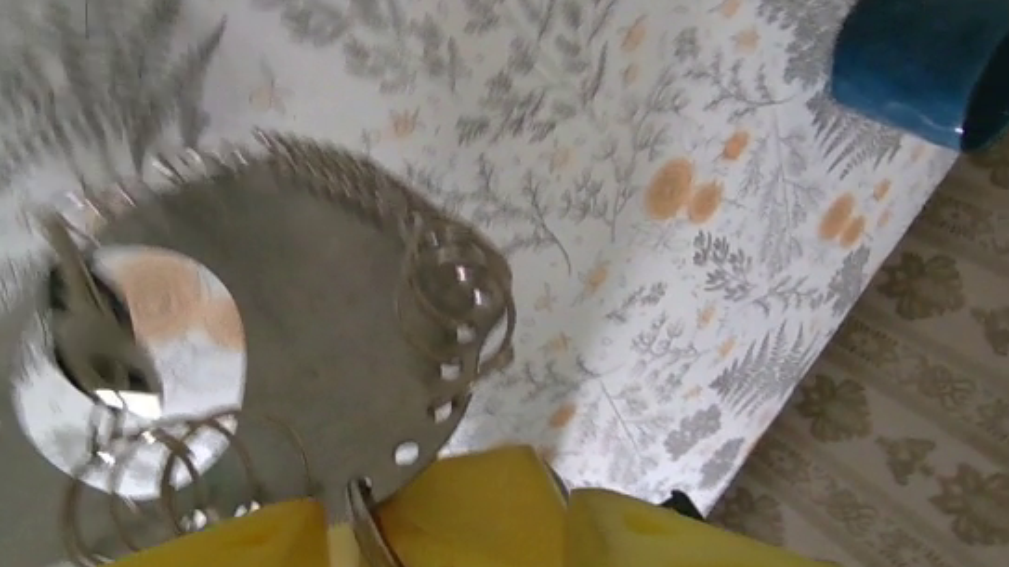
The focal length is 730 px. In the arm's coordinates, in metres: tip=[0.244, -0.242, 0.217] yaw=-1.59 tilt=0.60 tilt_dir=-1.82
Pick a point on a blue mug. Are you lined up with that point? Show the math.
Blue mug: pixel (930, 51)
Spot straight below the gripper: (96, 94)
Offset right in the picture ~ 0.414 m
Offset up in the picture ~ -0.046 m (measured in the arm's xy plane; from this camera angle, the point appears above the landing spot)
Picture right, in the arm's axes = (cos(yaw), sin(yaw)) = (cos(-1.59), sin(-1.59)) = (-0.019, -1.000)
Picture up, in the arm's axes = (-sin(yaw), cos(yaw)) = (1.000, -0.019)
Move = offset right * picture right + offset up * picture up = 0.414 * (-0.019, -1.000) + (-0.046) * (1.000, -0.019) = (-0.054, -0.413) m
New position = tip + move = (0.244, -0.242) + (-0.054, -0.413) = (0.190, -0.655) m
Distance to move = sqrt((-0.054)**2 + (-0.413)**2) = 0.417 m
Lined up (within 0.02 m)? 0.417 >= 0.02, so no
